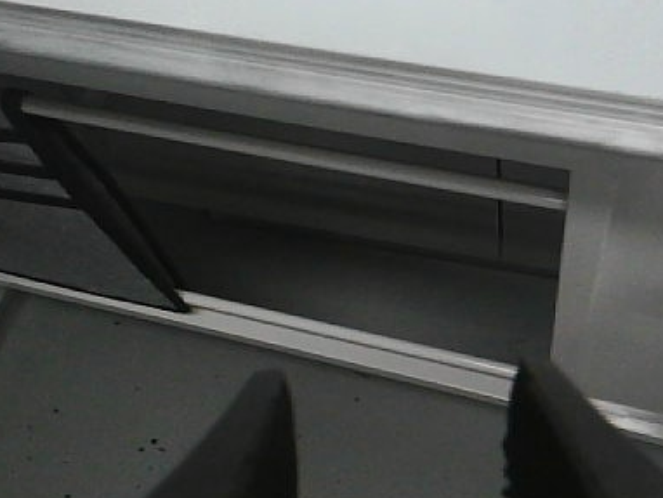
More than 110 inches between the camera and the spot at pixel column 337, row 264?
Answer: no
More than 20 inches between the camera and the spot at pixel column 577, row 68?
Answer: no
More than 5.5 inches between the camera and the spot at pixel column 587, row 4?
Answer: yes
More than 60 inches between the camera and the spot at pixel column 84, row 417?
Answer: no
